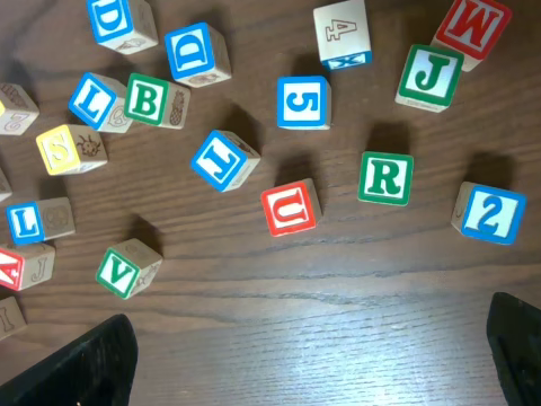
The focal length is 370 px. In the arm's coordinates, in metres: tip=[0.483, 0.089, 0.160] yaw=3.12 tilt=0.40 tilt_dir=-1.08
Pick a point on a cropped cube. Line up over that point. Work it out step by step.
Cropped cube: at (348, 55)
Spot straight below the gripper: (348, 233)
Offset right in the picture ≈ 0.001 m
Offset up in the picture ≈ 0.111 m
Picture right, in the arm's axes = (cos(yaw), sin(yaw)) = (cos(3.12), sin(3.12)) = (-1.000, 0.022)
Picture up, in the arm's axes = (-sin(yaw), cos(yaw)) = (-0.022, -1.000)
Move = offset right × picture right + offset up × picture up = 0.001 × (-1.000, 0.022) + 0.111 × (-0.022, -1.000) = (-0.003, -0.111) m
New position = tip + move = (0.483, 0.089) + (-0.003, -0.111) = (0.480, -0.022) m
Length of the move = √((-0.003)² + (-0.111)²) = 0.111 m
Lined up before the move (within 0.02 m)? 0.111 ≥ 0.02, so no
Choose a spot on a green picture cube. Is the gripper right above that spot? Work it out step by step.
Green picture cube: at (386, 173)
Spot straight below the gripper: (348, 233)
Offset right in the picture ≈ 0.023 m
Offset up in the picture ≈ 0.043 m
Picture right, in the arm's axes = (cos(yaw), sin(yaw)) = (cos(3.12), sin(3.12)) = (-1.000, 0.022)
Picture up, in the arm's axes = (-sin(yaw), cos(yaw)) = (-0.022, -1.000)
Move = offset right × picture right + offset up × picture up = 0.023 × (-1.000, 0.022) + 0.043 × (-0.022, -1.000) = (-0.024, -0.042) m
New position = tip + move = (0.483, 0.089) + (-0.024, -0.042) = (0.459, 0.047) m
Length of the move = √((-0.024)² + (-0.042)²) = 0.048 m
Lined up (within 0.02 m)? 0.048 ≥ 0.02, so no
